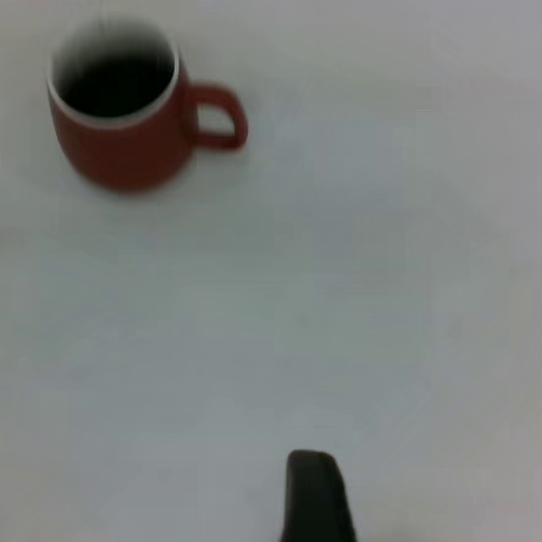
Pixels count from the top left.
What would you say the width of the cup is?
[A] 9cm
[B] 19cm
[C] 14cm
Answer:
A
Which is closer: the coffee, the cup?
[A] the coffee
[B] the cup
Answer:
B
